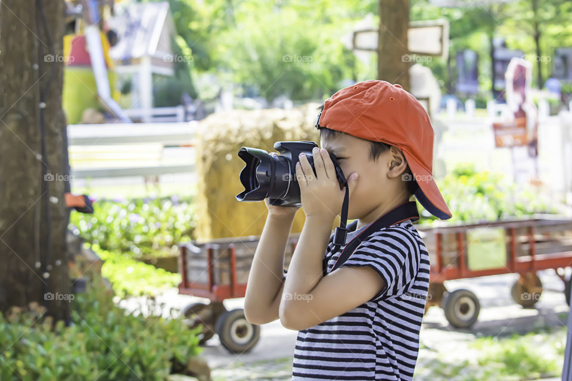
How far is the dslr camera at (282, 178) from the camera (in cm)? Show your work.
Opposite edges: (240, 180), (346, 180)
Actual span ≈ 23.9 cm
Span in pixels = 346 − 240 = 106 px
Focal length ≈ 630 px
Depth = focal length × actual span / span in pixels = 630 × 23.9 / 106 = 142.0 cm
